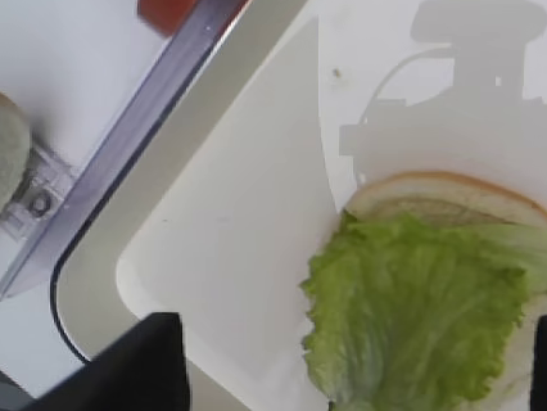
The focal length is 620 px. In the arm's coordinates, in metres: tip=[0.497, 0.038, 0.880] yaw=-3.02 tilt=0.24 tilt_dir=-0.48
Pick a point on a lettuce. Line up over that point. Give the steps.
Lettuce: pixel (414, 330)
Going straight down, the gripper lands at: (401, 252)
Error right in the picture ≈ 0.004 m
Error up in the picture ≈ -0.024 m
Picture right, in the arm's axes = (cos(yaw), sin(yaw)) = (cos(-3.02), sin(-3.02)) = (-0.993, -0.121)
Picture up, in the arm's axes = (-sin(yaw), cos(yaw)) = (0.121, -0.993)
Move = error right × picture right + error up × picture up = 0.004 × (-0.993, -0.121) + (-0.024) × (0.121, -0.993) = (-0.007, 0.023) m
New position = tip + move = (0.497, 0.038) + (-0.007, 0.023) = (0.490, 0.061) m
Distance to move = √((-0.007)² + 0.023²) = 0.024 m
Lined up already (within 0.02 m)? 0.024 ≥ 0.02, so no
